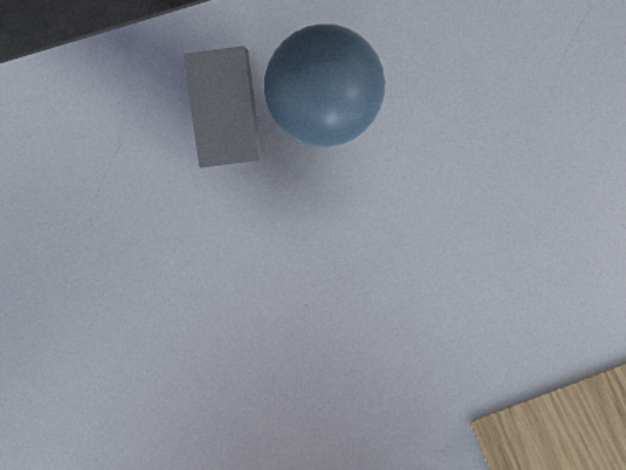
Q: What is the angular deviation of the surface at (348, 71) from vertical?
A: 66°.
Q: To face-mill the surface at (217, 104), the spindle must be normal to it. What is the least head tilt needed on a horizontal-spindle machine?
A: 90°.
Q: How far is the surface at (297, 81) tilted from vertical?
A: 64°.
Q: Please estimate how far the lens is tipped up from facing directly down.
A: 9°.
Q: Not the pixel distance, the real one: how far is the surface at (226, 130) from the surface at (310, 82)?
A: 5cm.
